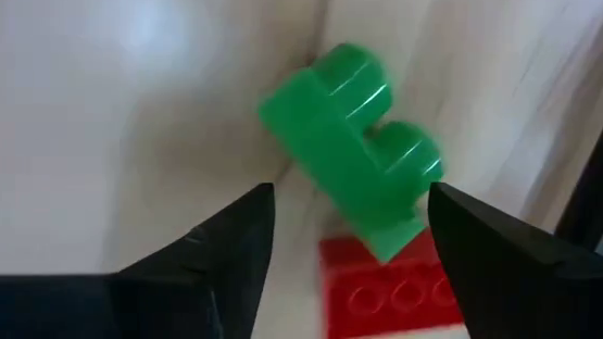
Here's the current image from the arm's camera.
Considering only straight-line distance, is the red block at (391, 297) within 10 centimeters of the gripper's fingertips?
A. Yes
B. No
A
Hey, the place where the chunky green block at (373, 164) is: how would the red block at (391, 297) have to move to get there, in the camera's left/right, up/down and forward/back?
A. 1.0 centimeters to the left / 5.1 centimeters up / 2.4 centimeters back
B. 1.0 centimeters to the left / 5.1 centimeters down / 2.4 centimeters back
A
